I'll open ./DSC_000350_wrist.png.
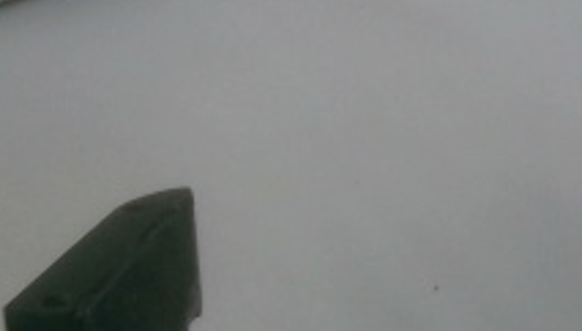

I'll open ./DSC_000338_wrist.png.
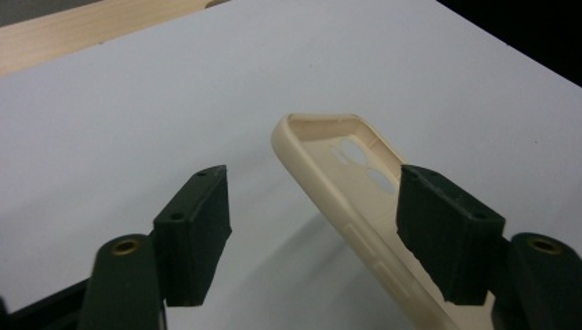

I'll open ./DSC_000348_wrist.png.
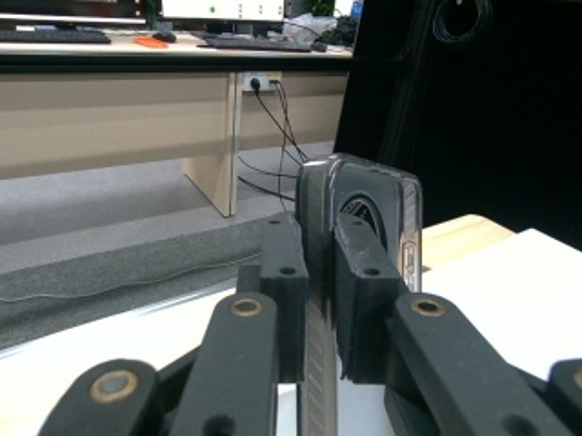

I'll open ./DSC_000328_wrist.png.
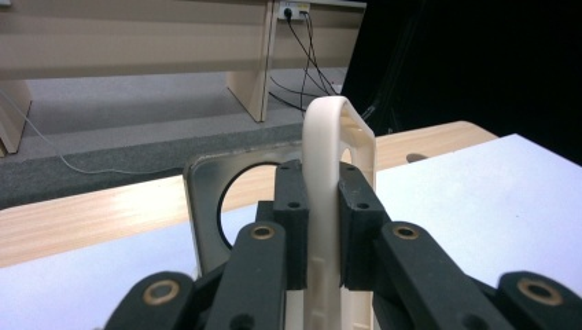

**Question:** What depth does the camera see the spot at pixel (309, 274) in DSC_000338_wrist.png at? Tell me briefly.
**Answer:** That's 20 cm.

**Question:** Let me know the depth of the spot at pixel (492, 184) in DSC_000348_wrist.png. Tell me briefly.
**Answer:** The depth is 127 cm.

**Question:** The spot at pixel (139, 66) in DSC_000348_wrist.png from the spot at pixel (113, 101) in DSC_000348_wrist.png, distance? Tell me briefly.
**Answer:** They're about 45 cm apart.

